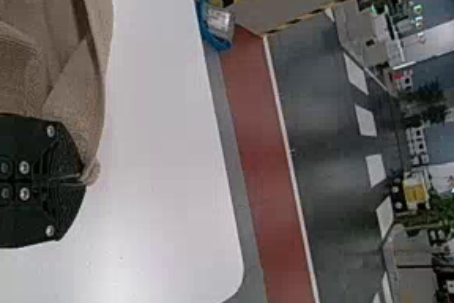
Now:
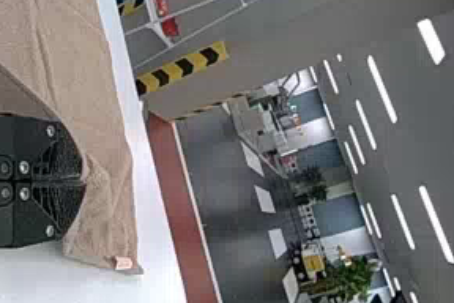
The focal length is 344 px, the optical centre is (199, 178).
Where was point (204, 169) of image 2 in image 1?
[296, 89]
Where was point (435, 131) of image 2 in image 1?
out of view
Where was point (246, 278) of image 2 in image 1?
[335, 206]
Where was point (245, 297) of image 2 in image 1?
[331, 225]
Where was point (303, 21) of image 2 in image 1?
out of view
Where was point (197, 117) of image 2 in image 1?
[293, 28]
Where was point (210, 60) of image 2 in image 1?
out of view
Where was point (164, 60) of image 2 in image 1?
out of view
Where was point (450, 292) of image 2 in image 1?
out of view
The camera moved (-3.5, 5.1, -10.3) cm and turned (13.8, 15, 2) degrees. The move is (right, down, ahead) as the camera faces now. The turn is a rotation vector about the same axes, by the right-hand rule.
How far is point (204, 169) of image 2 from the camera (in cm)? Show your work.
Same point in image 1: (296, 89)
Lens distortion: small
Without the rotation = (296, 89) rotated by (-13.8, -15, -2) degrees = (200, 174)
Parallax in y = 174 - 169 = 5 px, too small to triangulate
Estimated depth ~ 391.5 cm
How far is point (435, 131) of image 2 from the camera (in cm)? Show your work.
Same point in image 1: out of view, so can't triangulate
Estimated depth ~ 432.6 cm
